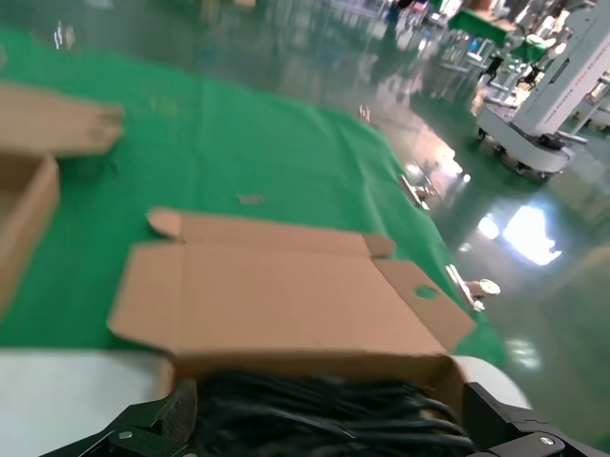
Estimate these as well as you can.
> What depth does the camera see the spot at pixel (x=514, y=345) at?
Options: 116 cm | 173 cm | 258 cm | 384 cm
173 cm
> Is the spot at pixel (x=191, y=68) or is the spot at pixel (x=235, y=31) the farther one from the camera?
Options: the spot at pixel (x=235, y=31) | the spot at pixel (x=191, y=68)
the spot at pixel (x=235, y=31)
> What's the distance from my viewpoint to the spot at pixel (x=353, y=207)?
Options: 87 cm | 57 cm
57 cm
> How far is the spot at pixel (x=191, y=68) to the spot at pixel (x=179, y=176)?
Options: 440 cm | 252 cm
252 cm
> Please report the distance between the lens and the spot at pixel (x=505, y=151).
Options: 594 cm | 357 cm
357 cm
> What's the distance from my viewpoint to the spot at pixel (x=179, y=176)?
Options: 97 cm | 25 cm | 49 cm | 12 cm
49 cm
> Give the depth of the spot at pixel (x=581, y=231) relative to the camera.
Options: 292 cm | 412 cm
292 cm
